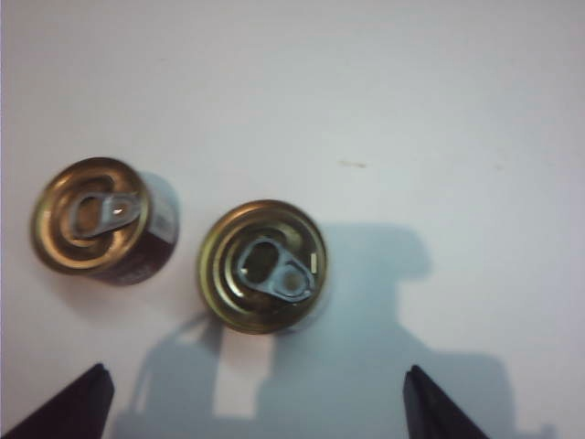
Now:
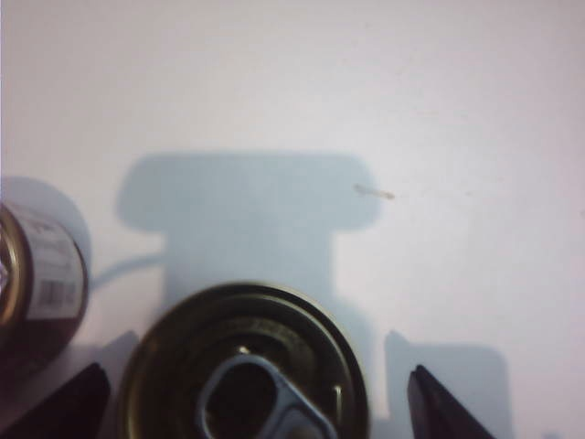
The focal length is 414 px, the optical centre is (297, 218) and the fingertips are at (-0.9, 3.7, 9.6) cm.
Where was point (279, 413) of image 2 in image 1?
[280, 266]
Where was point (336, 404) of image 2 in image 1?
[311, 261]
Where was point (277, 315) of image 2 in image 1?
[280, 218]
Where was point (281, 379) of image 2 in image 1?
[281, 249]
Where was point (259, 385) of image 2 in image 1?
[270, 253]
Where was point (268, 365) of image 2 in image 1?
[275, 242]
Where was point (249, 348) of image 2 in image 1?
[265, 236]
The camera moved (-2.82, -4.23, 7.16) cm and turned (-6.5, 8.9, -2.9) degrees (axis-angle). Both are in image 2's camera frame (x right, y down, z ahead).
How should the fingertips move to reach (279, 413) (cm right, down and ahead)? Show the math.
Match in image 1: (280, 266)
Lens distortion: small
With the camera's turn undone = (280, 266) rotated by (6.5, -8.9, 2.9) degrees = (214, 217)
Disparity in y = 217 - 413 = -196 px
Pixels from centre = 217 - 218 = -1 px
Depth = (focal length * move down - pixels from centre * move ahead) / disparity = (414 * (-4.23) - (-1) * 7.16) / (-196) = (-1751.22 - (-7.16)) / (-196) = -1744.06 / (-196) = 8.9 cm
Right of the camera = (x - centre x) * depth / focal length = (279 - 297) * 8.9 / 414 = -0.4 cm
Down from the camera = (y - centre y) * depth / focal length = (413 - 218) * 8.9 / 414 = 4.2 cm
From the fingertips = (right, down, depth) - fingertips = (-0.4, 4.2, 8.9) - (-0.9, 3.7, 9.6) = (0.5, 0.5, -0.7) cm
If I closed now, would that point be between the fingertips? yes
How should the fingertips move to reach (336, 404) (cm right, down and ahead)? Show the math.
Match in image 1: (311, 261)
Lens distortion: small
With the camera's turn undone = (311, 261) rotated by (6.5, -8.9, 2.9) degrees = (245, 213)
Disparity in y = 213 - 404 = -191 px
Pixels from centre = 213 - 218 = -5 px
Depth = (focal length * move down - pixels from centre * move ahead) / disparity = (414 * (-4.23) - (-5) * 7.16) / (-191) = (-1751.22 - (-35.8)) / (-191) = -1715.42 / (-191) = 9.0 cm
Right of the camera = (x - centre x) * depth / focal length = (336 - 297) * 9.0 / 414 = 0.8 cm
Down from the camera = (y - centre y) * depth / focal length = (404 - 218) * 9.0 / 414 = 4.0 cm
From the fingertips = (right, down, depth) - fingertips = (0.8, 4.0, 9.0) - (-0.9, 3.7, 9.6) = (1.7, 0.3, -0.6) cm
If I closed now, would that point be between the fingertips? yes
